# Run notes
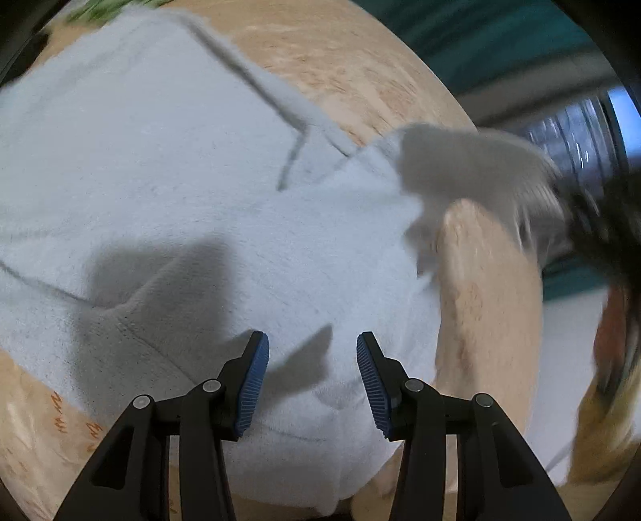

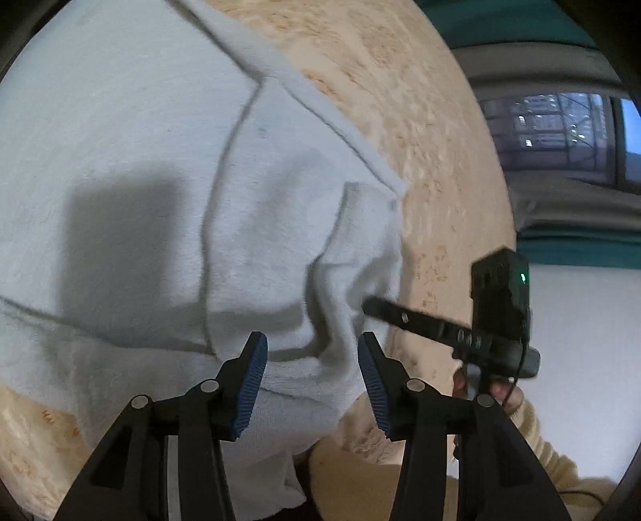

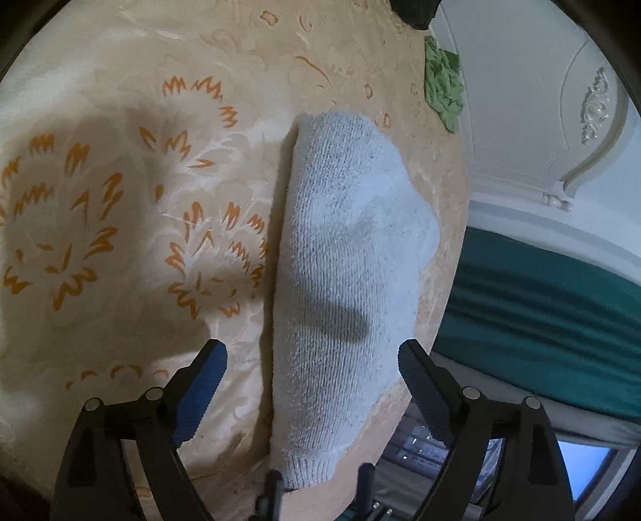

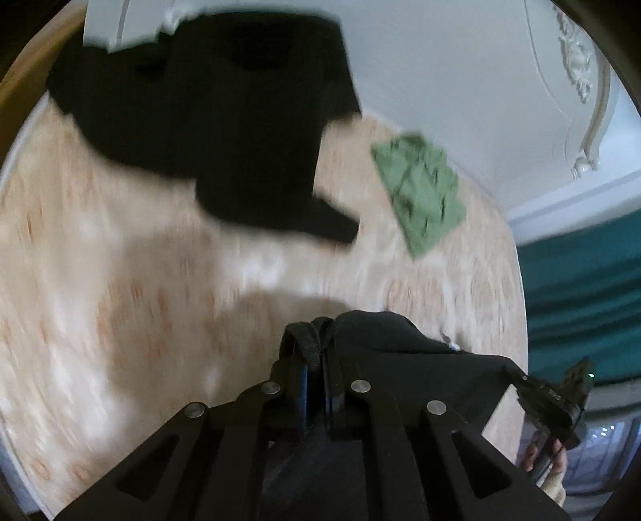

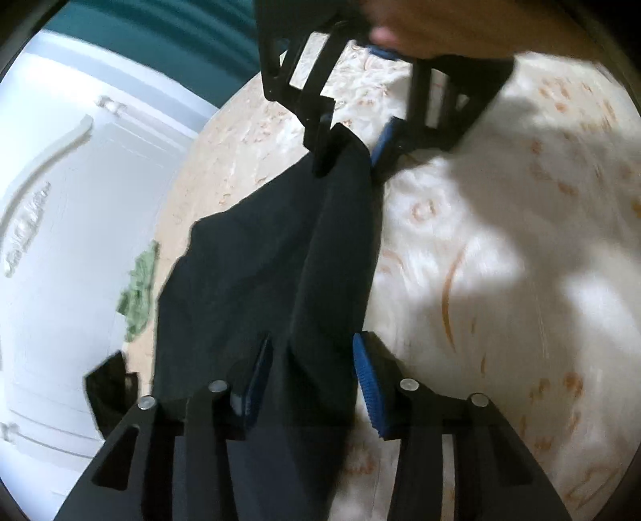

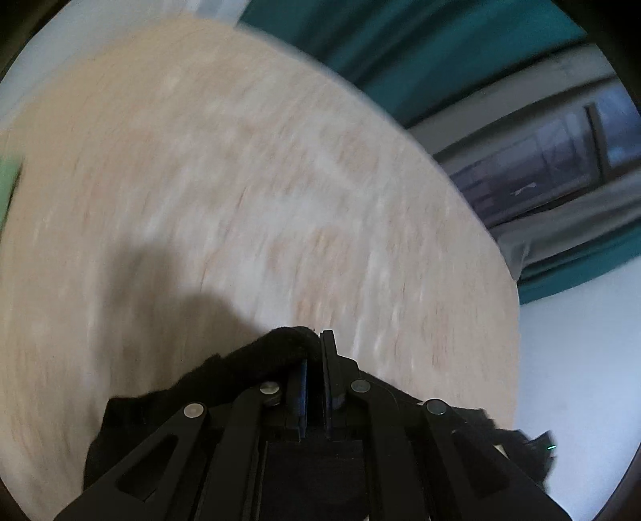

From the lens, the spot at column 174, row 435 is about 0.055 metres away.
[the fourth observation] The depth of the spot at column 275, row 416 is 0.073 metres.
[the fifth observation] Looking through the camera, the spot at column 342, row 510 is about 0.123 metres away.
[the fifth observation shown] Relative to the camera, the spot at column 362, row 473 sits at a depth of 0.128 metres.
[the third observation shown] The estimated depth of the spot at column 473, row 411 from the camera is 0.062 metres.
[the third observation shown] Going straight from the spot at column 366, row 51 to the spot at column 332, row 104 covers 0.084 metres.
